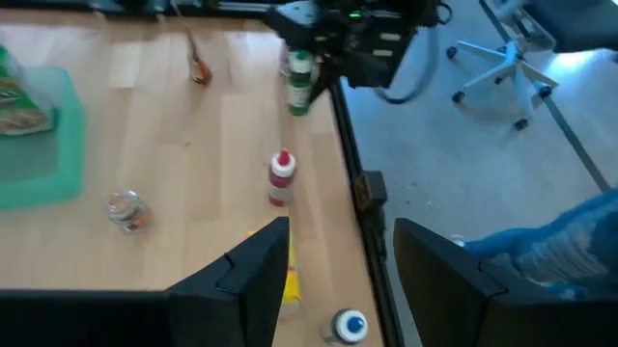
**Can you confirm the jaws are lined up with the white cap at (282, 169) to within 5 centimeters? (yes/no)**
No.

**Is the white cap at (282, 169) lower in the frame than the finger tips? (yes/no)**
No.

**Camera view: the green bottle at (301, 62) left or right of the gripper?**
left

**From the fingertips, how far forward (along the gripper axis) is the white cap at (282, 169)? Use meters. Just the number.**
0.254

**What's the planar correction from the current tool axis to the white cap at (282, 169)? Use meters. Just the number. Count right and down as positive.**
(-0.046, 0.063)

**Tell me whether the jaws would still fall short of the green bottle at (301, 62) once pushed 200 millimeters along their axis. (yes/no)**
Yes.

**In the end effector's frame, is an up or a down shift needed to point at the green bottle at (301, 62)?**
up

